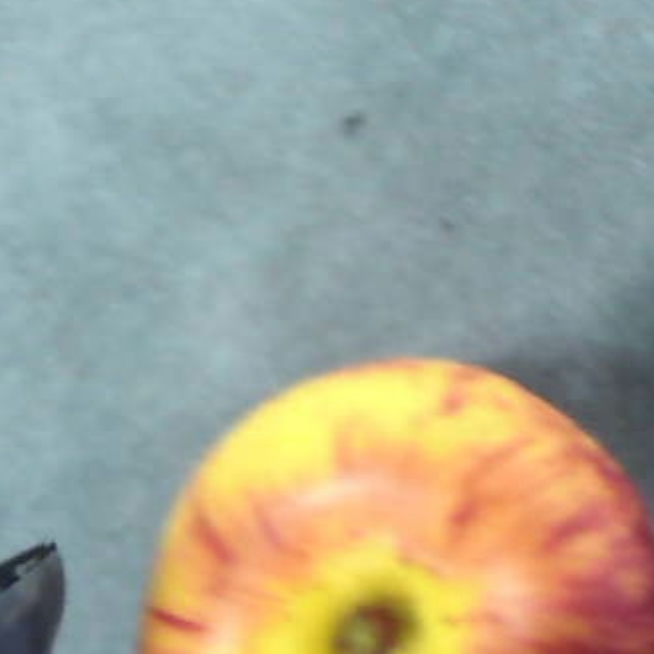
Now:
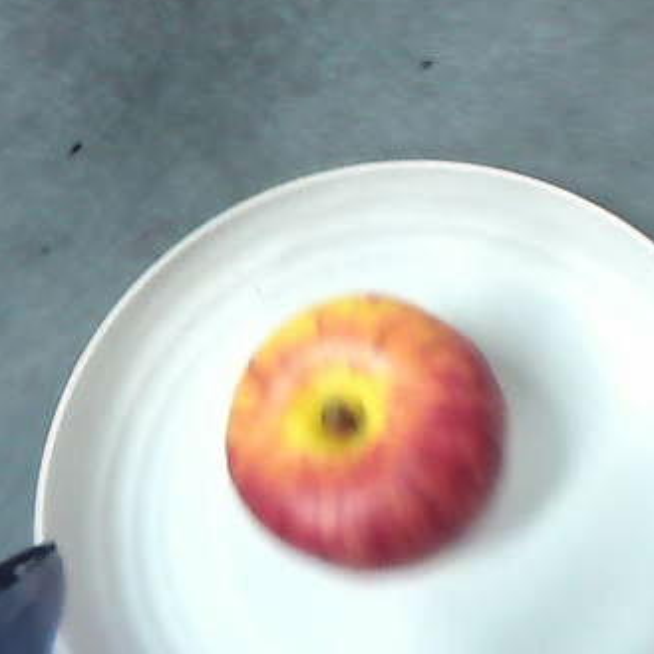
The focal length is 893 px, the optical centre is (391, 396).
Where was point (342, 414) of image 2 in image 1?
moved
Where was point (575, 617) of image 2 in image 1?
out of view
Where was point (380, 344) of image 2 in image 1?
moved
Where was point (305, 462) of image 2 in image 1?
moved
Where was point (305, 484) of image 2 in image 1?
moved
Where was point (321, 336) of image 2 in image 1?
moved
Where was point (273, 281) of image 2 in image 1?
out of view
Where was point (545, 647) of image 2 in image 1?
out of view
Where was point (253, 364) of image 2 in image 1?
moved
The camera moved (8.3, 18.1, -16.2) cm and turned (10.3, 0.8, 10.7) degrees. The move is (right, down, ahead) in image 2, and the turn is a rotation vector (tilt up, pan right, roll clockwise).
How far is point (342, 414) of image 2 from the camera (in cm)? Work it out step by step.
Same point in image 1: it moved, so can't triangulate
Depth ≈ 20.2 cm
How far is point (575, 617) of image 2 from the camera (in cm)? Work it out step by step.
Same point in image 1: out of view, so can't triangulate
Depth ≈ 24.5 cm
